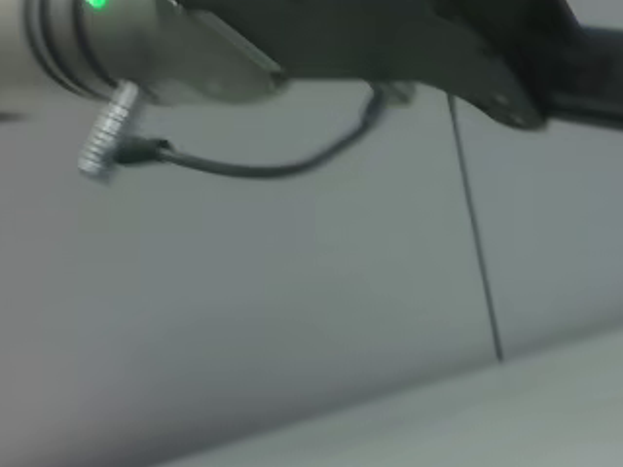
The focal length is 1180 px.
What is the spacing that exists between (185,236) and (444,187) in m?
0.182

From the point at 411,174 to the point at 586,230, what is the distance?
13.9cm

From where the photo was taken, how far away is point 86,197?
2.508 feet

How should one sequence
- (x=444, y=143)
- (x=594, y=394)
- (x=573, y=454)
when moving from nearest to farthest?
(x=573, y=454), (x=594, y=394), (x=444, y=143)

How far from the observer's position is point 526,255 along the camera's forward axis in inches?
32.92

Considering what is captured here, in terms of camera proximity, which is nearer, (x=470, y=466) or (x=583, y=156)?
(x=470, y=466)

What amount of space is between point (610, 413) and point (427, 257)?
19.5 cm

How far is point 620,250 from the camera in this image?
85.2 centimetres

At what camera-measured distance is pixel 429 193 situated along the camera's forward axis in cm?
81.4

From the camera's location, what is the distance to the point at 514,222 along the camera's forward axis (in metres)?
0.831

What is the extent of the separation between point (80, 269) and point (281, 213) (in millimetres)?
137

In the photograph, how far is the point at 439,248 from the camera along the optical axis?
82.1 centimetres

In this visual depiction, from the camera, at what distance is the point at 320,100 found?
2.582 ft

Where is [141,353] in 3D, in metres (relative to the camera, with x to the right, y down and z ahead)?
(-0.114, 0.080, 0.787)

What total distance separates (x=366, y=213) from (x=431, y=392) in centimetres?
13.0

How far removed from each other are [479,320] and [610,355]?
0.323 feet

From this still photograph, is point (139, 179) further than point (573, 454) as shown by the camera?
Yes

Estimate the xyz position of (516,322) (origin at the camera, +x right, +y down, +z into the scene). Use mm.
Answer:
(148, 64, 842)

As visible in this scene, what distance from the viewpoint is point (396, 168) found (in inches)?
31.74

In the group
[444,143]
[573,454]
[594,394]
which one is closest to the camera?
[573,454]

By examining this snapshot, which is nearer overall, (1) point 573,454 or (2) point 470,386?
(1) point 573,454

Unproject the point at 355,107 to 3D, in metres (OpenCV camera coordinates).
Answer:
(0.029, -0.084, 0.794)

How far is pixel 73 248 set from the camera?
76.8 centimetres
